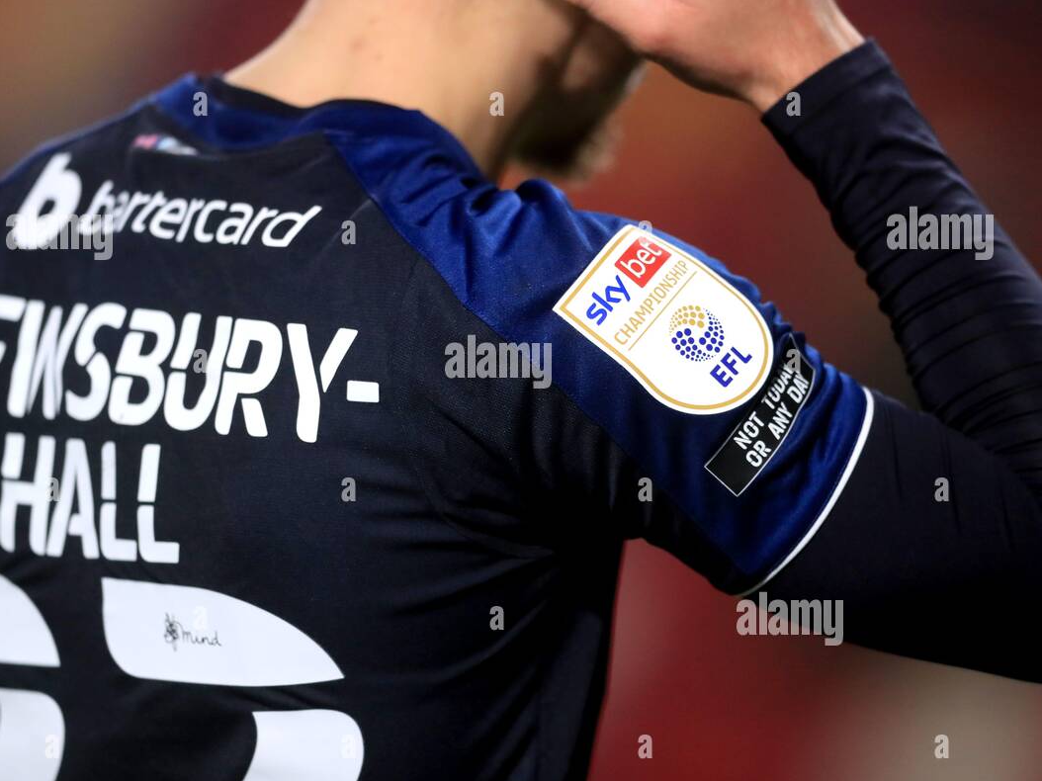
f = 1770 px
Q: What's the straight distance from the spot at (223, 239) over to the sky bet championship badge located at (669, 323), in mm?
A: Approx. 184 mm
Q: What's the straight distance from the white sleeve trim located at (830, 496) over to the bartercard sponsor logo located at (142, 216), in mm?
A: Approx. 305 mm
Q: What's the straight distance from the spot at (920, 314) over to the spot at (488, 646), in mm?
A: Approx. 222 mm
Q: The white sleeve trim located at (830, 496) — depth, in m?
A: Approx. 0.678 m
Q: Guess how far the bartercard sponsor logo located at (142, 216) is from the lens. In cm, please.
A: Approx. 74.0 cm
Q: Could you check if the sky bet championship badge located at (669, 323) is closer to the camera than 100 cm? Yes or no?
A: Yes
